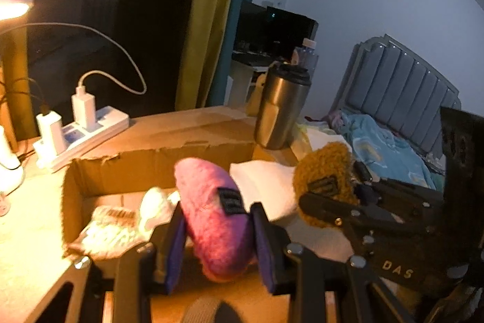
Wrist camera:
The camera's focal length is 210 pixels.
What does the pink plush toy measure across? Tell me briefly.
Edge to edge, the pink plush toy spans 3.0 cm.
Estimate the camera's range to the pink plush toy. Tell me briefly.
In camera coordinates, the pink plush toy has a depth of 9.4 cm.
